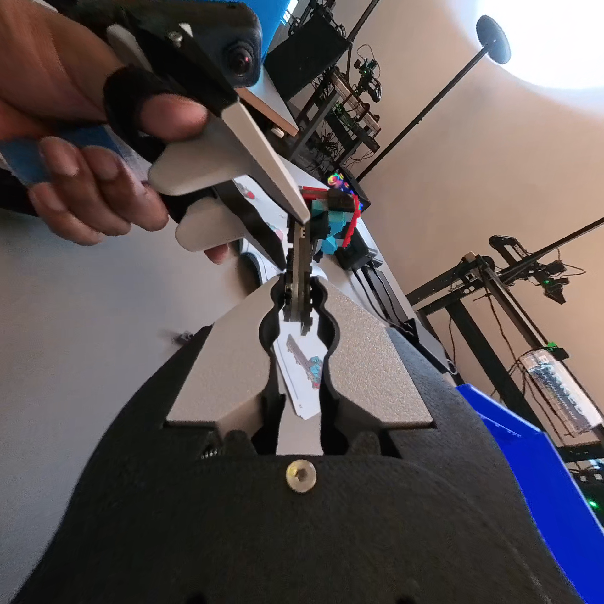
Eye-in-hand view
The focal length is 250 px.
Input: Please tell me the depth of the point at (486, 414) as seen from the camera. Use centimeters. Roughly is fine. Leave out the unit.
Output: 32
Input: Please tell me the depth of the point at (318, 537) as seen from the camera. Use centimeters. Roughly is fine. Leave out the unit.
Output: 4
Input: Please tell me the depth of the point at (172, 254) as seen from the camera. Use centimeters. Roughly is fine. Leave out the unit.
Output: 23
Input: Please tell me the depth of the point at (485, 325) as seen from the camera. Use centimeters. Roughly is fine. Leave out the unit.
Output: 217
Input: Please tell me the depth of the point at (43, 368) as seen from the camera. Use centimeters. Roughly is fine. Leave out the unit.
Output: 14
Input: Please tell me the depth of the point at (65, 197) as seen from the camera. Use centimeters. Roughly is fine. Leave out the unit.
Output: 14
